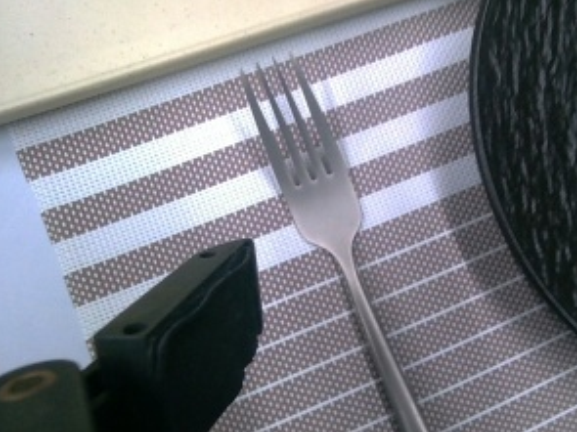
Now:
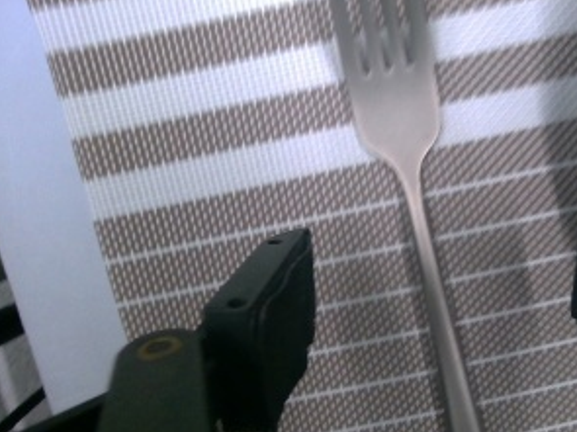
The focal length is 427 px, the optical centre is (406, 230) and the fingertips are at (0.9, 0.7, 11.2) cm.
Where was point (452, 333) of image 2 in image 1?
[400, 375]
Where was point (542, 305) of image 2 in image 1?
[472, 339]
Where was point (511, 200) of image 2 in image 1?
[427, 260]
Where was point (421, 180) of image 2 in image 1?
[353, 257]
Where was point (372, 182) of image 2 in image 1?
[316, 266]
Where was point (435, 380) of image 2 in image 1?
[395, 421]
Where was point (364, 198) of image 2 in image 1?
[311, 280]
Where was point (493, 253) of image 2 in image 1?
[422, 304]
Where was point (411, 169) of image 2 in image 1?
[344, 250]
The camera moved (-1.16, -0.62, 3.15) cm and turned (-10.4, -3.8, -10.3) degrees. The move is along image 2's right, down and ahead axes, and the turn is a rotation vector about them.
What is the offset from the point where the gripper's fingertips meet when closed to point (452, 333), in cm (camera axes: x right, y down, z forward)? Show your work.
In image 1: (400, 375)
Lens distortion: small
Corrected for the turn = (400, 375) rotated by (10.4, 3.8, 10.3) degrees = (410, 292)
Parallax in x = 410 − 452 = -42 px
Pixels from centre = 410 − 406 = 4 px
Depth = (focal length × move right − pixels from centre × move ahead) ÷ parallax = (427 × (-1.16) − 4 × 3.15) ÷ (-42) = (-495.32 − 12.6) ÷ (-42) = -507.92 ÷ (-42) = 12.1 cm
Right of the camera = (x − centre x) × depth ÷ focal length = (452 − 406) × 12.1 ÷ 427 = 1.3 cm
Down from the camera = (y − centre y) × depth ÷ focal length = (333 − 230) × 12.1 ÷ 427 = 2.9 cm
From the fingertips = (right, down, depth) − fingertips = (1.3, 2.9, 12.1) − (0.9, 0.7, 11.2) = (0.4, 2.2, 0.9) cm
Between the fingers? no
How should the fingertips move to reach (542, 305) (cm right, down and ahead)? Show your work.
In image 1: (472, 339)
Lens distortion: small
Corrected for the turn = (472, 339) rotated by (10.4, 3.8, 10.3) degrees = (485, 273)
Parallax in x = 485 − 542 = -57 px
Pixels from centre = 485 − 406 = 79 px
Depth = (focal length × move right − pixels from centre × move ahead) ÷ parallax = (427 × (-1.16) − 79 × 3.15) ÷ (-57) = (-495.32 − 248.85) ÷ (-57) = -744.17 ÷ (-57) = 13.1 cm
Right of the camera = (x − centre x) × depth ÷ focal length = (542 − 406) × 13.1 ÷ 427 = 4.2 cm
Down from the camera = (y − centre y) × depth ÷ focal length = (305 − 230) × 13.1 ÷ 427 = 2.3 cm
From the fingertips = (right, down, depth) − fingertips = (4.2, 2.3, 13.1) − (0.9, 0.7, 11.2) = (3.3, 1.6, 1.9) cm
Between the fingers? no
